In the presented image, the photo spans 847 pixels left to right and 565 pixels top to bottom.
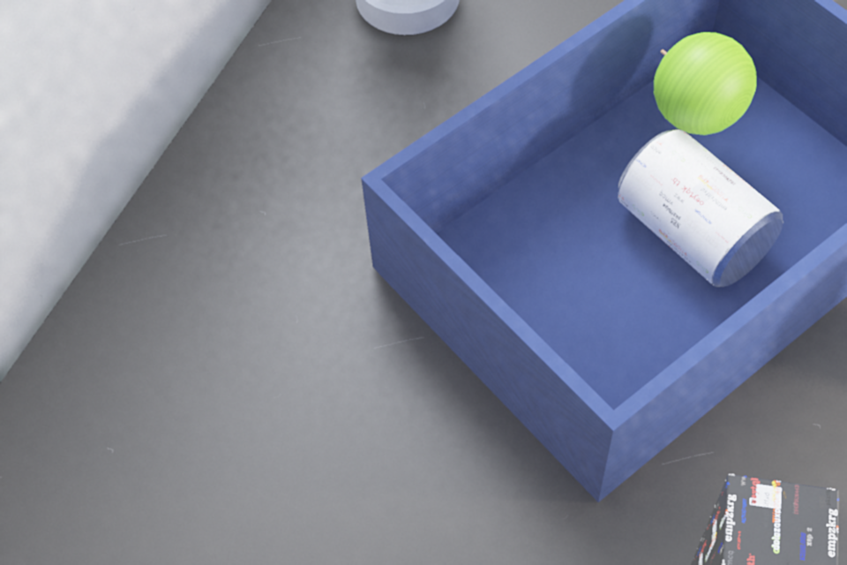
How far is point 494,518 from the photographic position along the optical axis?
918mm

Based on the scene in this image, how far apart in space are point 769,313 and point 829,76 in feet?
0.85

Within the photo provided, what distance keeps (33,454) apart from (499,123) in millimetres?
427

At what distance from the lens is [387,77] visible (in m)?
1.13

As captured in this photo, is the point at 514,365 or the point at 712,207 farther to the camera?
the point at 712,207

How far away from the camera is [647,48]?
1.07 meters

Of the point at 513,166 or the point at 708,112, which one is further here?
the point at 513,166

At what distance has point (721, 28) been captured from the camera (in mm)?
1117

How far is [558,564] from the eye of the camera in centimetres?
89.9

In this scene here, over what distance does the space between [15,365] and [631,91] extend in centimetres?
55.0

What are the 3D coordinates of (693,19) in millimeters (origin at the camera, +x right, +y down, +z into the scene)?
(226, -220, 1088)

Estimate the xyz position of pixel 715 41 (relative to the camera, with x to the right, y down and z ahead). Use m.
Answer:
(0.219, -0.181, 0.973)

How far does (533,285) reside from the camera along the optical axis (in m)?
1.01

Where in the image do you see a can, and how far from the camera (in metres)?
(699,207), 0.964 metres

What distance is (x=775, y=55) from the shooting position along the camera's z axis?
1.08 metres

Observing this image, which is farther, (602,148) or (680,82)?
(602,148)

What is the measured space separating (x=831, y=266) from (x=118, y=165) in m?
0.56

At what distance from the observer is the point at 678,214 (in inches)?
38.29
